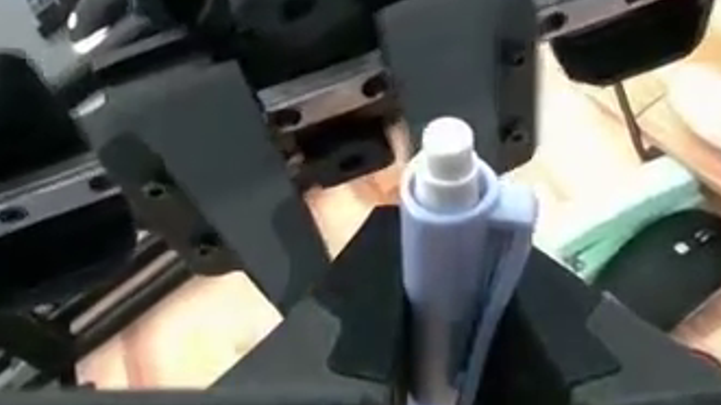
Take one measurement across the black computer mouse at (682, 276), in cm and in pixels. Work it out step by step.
Physical span ≈ 5.9 cm
Edges: (645, 229), (703, 303)
Span in pixels = √((703 - 645)² + (303 - 229)²) = 94 px
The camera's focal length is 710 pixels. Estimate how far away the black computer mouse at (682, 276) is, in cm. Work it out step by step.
Depth = focal length · physical span / span in pixels = 710 · 5.9 / 94 = 44.6 cm
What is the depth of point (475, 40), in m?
0.131
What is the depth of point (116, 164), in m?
0.128
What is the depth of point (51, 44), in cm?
95.2
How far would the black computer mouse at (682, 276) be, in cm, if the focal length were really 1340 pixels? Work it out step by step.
Depth = focal length · physical span / span in pixels = 1340 · 5.9 / 94 = 84.1 cm
